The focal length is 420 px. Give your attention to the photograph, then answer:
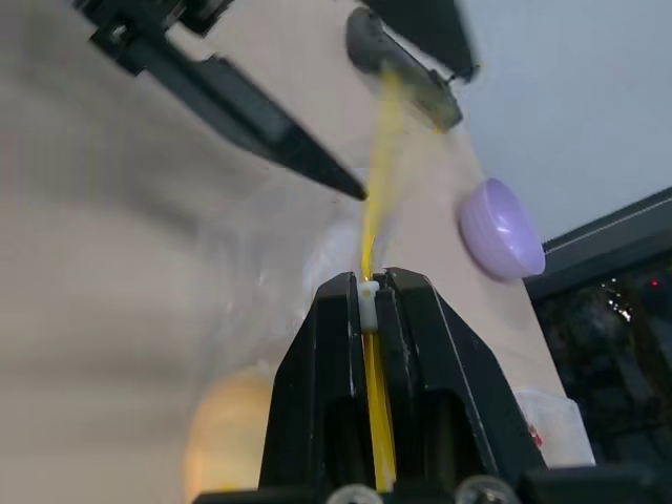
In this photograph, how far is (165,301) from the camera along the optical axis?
0.691 ft

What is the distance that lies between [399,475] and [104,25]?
0.16m

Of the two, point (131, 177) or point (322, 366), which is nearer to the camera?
point (322, 366)

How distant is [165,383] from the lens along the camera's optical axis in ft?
0.64

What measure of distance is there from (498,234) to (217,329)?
330mm

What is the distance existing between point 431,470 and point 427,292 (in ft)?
0.10

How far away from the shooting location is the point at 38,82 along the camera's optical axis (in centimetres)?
20.7

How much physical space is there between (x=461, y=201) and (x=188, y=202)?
39.4 centimetres

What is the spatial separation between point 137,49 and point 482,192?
0.41 m

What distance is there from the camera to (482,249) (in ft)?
1.49

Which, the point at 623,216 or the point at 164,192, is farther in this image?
the point at 623,216

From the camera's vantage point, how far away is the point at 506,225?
49.3 centimetres

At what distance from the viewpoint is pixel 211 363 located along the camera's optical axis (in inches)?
8.45

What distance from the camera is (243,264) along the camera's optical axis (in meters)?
0.25

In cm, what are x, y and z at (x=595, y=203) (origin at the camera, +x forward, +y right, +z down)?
(70.6, 46.2, -8.4)

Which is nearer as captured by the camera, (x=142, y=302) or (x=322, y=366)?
(x=322, y=366)

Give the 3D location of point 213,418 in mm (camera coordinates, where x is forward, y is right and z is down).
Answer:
(197, -56, 80)

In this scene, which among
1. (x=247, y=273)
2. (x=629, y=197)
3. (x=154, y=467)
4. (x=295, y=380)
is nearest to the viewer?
(x=295, y=380)

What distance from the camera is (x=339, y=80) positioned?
1.481 feet

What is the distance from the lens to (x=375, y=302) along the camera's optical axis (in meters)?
0.08

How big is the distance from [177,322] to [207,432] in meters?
0.06

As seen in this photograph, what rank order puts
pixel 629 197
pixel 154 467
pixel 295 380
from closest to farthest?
pixel 295 380
pixel 154 467
pixel 629 197

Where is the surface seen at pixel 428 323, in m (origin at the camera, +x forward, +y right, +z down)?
(0.070, 0.017, 0.012)
